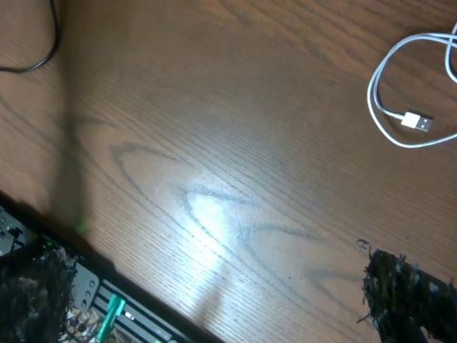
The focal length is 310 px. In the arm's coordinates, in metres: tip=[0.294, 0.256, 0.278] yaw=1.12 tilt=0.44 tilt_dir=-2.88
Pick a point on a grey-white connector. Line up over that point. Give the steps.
Grey-white connector: pixel (413, 120)
Spot straight below the gripper: (282, 176)
Error right in the image ≈ 0.131 m
Error up in the image ≈ 0.063 m
Image right, in the arm's axes = (cos(yaw), sin(yaw)) = (cos(1.12), sin(1.12)) = (0.436, 0.900)
Image up, in the arm's axes = (-sin(yaw), cos(yaw)) = (-0.900, 0.436)
Move = error right × image right + error up × image up = 0.131 × (0.436, 0.900) + 0.063 × (-0.900, 0.436) = (0.000, 0.145) m
Target = tip + move = (0.294, 0.256) + (0.000, 0.145) = (0.294, 0.401) m
Distance to move = √(0.000² + 0.145²) = 0.145 m
Lined up already (within 0.02 m)? 0.145 ≥ 0.02, so no
